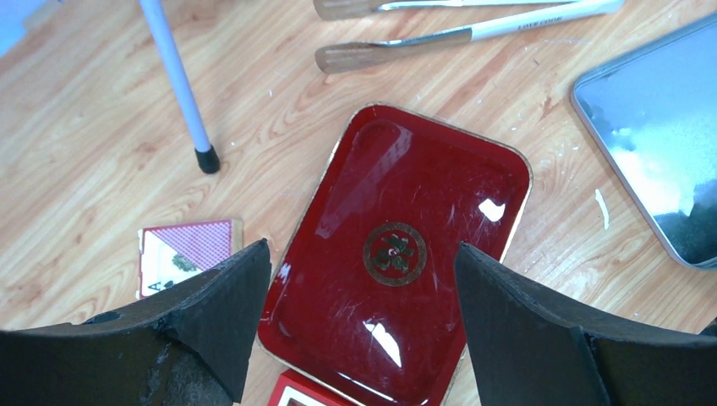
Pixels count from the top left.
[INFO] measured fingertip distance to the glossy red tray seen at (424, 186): 19cm.
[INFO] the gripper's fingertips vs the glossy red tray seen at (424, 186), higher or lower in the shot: Lower.
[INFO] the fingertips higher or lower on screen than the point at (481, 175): Lower.
